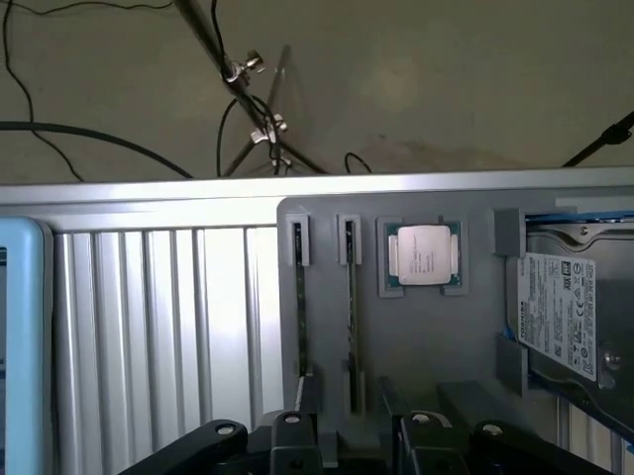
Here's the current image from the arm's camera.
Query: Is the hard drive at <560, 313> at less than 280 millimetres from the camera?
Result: Yes.
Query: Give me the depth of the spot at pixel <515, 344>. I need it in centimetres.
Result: 26.4 centimetres.
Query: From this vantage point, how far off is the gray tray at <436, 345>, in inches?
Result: 11.4 inches.
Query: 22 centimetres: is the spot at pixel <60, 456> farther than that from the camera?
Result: Yes.
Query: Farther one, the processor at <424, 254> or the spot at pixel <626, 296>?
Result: The processor at <424, 254>.
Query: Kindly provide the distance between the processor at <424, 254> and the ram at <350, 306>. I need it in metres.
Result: 0.064 metres.
